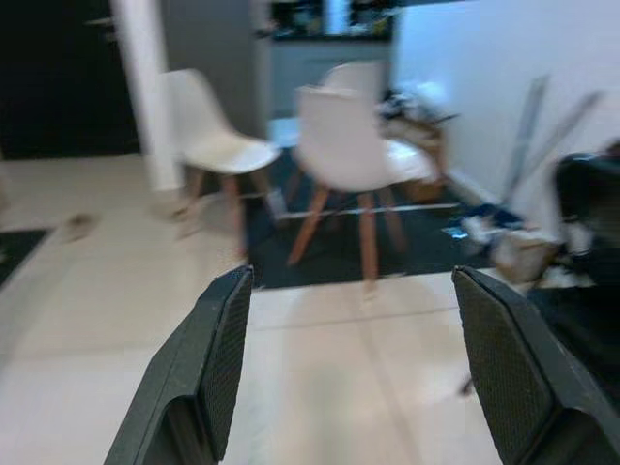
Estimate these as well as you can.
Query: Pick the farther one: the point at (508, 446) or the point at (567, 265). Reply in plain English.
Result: Farther: the point at (567, 265)
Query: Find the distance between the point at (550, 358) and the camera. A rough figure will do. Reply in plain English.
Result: Somewhere near 7cm.
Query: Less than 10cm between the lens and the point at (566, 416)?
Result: Yes.
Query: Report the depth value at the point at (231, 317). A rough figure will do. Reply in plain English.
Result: That's 8cm.
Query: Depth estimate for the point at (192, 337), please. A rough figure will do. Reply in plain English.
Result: About 8cm.
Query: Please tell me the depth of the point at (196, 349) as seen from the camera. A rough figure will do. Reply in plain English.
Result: I'd say 7cm.
